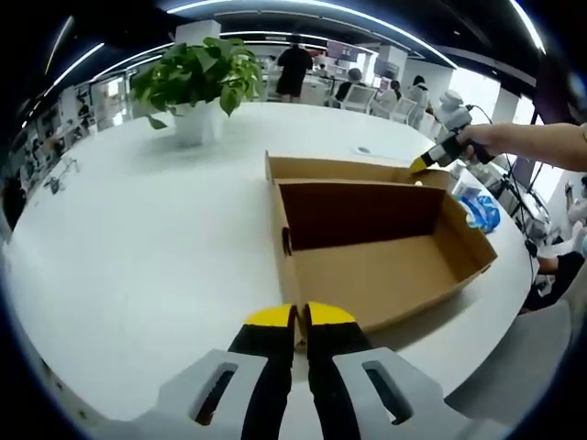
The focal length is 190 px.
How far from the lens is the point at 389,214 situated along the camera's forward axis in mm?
266

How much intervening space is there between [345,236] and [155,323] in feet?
0.898

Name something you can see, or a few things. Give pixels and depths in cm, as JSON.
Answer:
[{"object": "white table", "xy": [138, 248], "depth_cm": 21.0}]

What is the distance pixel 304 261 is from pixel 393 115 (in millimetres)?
3219

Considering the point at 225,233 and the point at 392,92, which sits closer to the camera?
the point at 225,233

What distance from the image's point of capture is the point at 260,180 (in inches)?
14.16

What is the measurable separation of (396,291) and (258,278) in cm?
17.6

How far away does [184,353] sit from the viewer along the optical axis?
13.6 cm

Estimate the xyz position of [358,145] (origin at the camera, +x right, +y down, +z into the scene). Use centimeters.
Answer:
(18.2, -23.1, 56.5)

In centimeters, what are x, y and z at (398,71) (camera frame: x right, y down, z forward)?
(193.3, -291.2, 263.5)

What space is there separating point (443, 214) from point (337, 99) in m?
2.635

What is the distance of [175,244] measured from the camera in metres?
0.230

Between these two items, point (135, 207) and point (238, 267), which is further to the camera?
point (135, 207)

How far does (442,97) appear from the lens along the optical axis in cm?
23.7

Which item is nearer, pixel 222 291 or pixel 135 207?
pixel 222 291

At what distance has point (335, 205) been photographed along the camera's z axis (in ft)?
0.750

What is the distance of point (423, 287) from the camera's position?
22.4cm

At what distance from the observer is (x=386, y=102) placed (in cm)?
252.1
